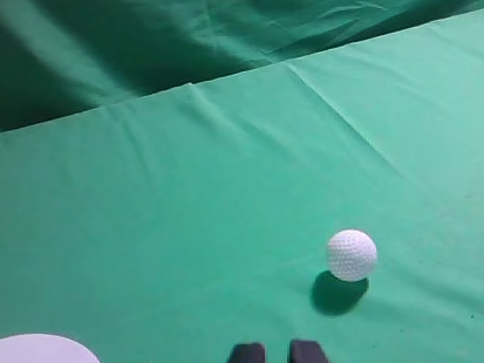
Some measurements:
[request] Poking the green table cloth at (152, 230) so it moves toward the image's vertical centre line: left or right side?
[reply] Left.
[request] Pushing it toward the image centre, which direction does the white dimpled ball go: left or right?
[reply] Left.
